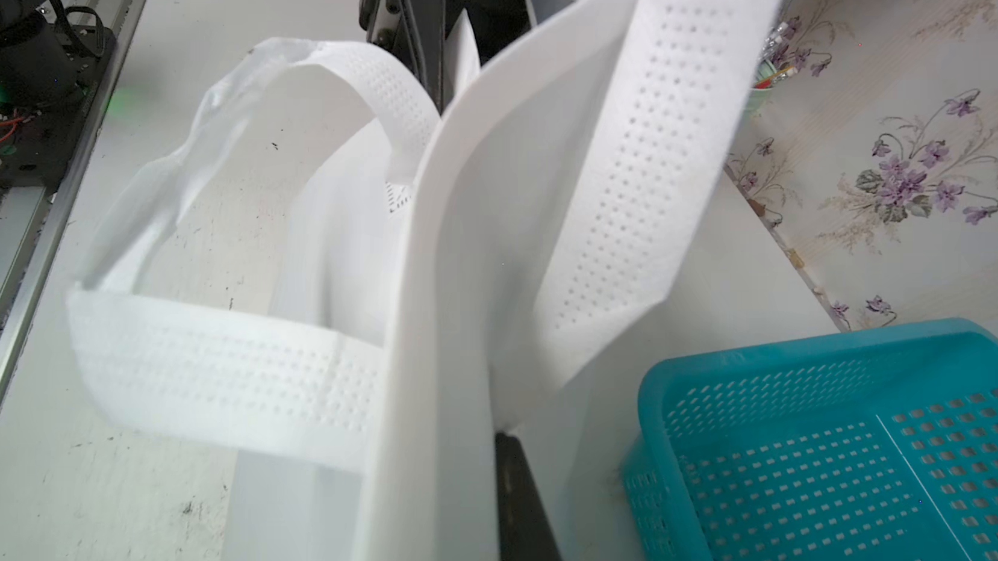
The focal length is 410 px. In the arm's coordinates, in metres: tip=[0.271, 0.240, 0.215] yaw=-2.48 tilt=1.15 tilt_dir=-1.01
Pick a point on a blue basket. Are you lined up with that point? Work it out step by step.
Blue basket: at (838, 461)
Going straight down, the gripper lands at: (486, 458)
Offset right in the image ≈ 0.361 m
Offset up in the image ≈ 0.056 m
Image right, in the arm's axes = (cos(yaw), sin(yaw)) = (cos(-2.48), sin(-2.48)) = (-0.789, -0.614)
Image up, in the arm's axes = (-sin(yaw), cos(yaw)) = (0.614, -0.789)
Move = offset right × image right + offset up × image up = 0.361 × (-0.789, -0.614) + 0.056 × (0.614, -0.789) = (-0.250, -0.266) m
Goal = tip + move = (0.271, 0.240) + (-0.250, -0.266) = (0.021, -0.026) m
Length of the move = √((-0.250)² + (-0.266)²) = 0.365 m
Lined up (within 0.02 m)? 0.365 ≥ 0.02, so no
